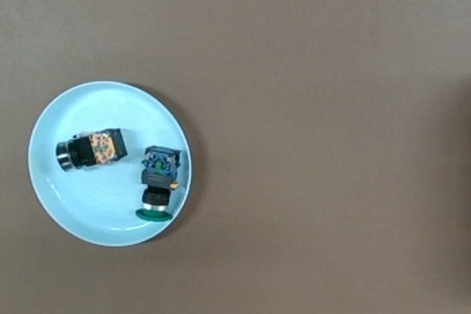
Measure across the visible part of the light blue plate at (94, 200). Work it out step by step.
Real size ≈ 18.3 cm
Edges: (110, 81), (110, 245)
Apparent size = 245 - 81 = 164 px
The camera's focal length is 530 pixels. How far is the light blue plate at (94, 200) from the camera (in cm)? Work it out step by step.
Distance = focal length × real size / apparent size = 530 × 18.3 / 164 = 59.1 cm
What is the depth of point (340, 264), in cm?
59.0
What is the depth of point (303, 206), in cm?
58.2
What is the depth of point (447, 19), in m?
0.537
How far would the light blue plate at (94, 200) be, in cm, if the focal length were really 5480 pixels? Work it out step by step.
Distance = focal length × real size / apparent size = 5480 × 18.3 / 164 = 611.5 cm
